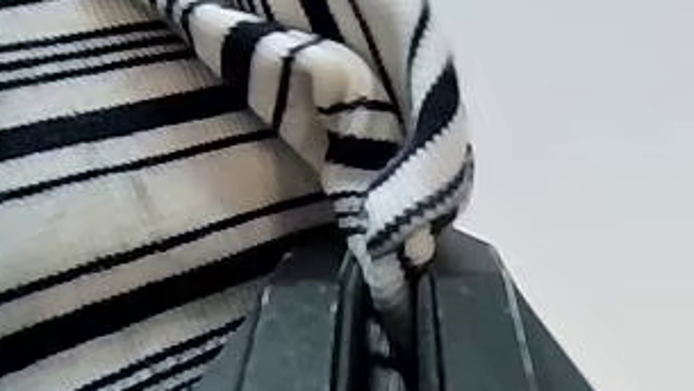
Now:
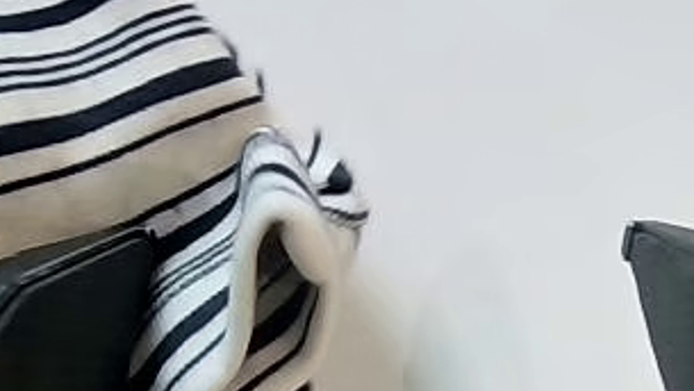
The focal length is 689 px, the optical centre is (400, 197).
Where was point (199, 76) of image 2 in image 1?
moved
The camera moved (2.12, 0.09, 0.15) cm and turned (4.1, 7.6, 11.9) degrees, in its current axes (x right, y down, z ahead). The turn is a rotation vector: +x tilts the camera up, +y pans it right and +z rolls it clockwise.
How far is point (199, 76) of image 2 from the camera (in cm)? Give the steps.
Match in image 1: it moved, so can't triangulate
Estimated depth ≈ 11.2 cm
